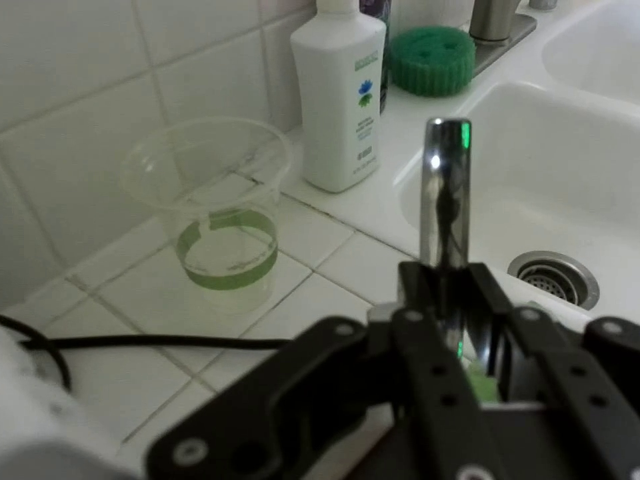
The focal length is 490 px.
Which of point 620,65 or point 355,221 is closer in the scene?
point 355,221

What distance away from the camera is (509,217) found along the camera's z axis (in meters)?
0.70

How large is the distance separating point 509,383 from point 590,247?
61.4 cm

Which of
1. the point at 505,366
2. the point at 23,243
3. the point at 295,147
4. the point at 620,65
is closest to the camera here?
the point at 505,366

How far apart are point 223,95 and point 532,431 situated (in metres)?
0.39

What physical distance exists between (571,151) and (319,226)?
1.392ft

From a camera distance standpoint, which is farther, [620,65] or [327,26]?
[620,65]

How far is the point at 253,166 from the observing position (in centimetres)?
33.8

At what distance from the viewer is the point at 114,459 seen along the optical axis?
0.09m

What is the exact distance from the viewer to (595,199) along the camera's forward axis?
65.2 cm

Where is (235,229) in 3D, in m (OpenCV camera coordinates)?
(-0.049, -0.006, 0.289)

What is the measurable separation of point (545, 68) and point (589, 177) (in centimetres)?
16.2

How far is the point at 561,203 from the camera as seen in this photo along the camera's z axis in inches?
26.89

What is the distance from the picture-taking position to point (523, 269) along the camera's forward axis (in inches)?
25.33

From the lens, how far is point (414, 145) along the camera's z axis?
1.625 feet

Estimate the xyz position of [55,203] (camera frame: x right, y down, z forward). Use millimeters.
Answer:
(-178, -25, 346)

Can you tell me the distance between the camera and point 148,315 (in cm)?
34.7

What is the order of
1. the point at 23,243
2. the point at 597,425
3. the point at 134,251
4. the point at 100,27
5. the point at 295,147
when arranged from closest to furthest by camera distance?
the point at 597,425, the point at 100,27, the point at 23,243, the point at 134,251, the point at 295,147

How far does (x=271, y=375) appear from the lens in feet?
0.34

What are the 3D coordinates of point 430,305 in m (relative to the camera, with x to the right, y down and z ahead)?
(0.031, 0.018, 0.135)

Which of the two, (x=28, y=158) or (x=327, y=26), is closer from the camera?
(x=28, y=158)

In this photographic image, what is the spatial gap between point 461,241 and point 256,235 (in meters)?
0.16

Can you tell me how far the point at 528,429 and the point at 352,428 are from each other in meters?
0.05
